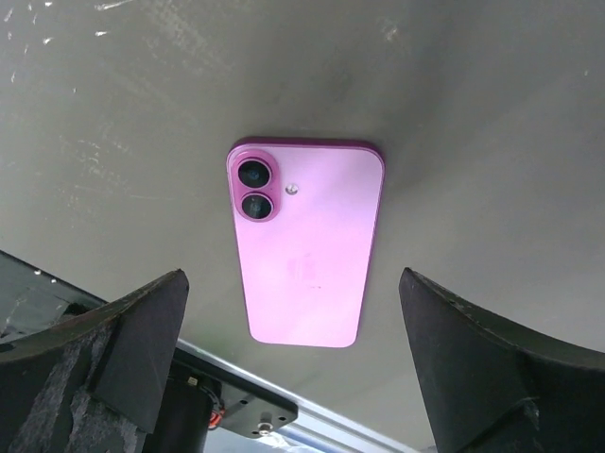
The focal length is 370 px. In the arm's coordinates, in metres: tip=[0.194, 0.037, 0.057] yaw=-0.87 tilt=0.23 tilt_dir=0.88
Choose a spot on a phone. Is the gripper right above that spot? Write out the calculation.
Phone: pixel (305, 195)
Where the gripper would land: (297, 219)
Offset right in the picture ≈ 0.004 m
Offset up in the picture ≈ 0.014 m
Picture right, in the arm's axes = (cos(yaw), sin(yaw)) = (cos(-0.87), sin(-0.87)) = (0.645, -0.764)
Picture up, in the arm's axes = (-sin(yaw), cos(yaw)) = (0.764, 0.645)
Move = offset right × picture right + offset up × picture up = 0.004 × (0.645, -0.764) + 0.014 × (0.764, 0.645) = (0.013, 0.006) m
Goal = tip + move = (0.194, 0.037) + (0.013, 0.006) = (0.207, 0.043) m
Length of the move = √(0.013² + 0.006²) = 0.014 m
Lined up (within 0.02 m)? 0.014 < 0.02, so yes
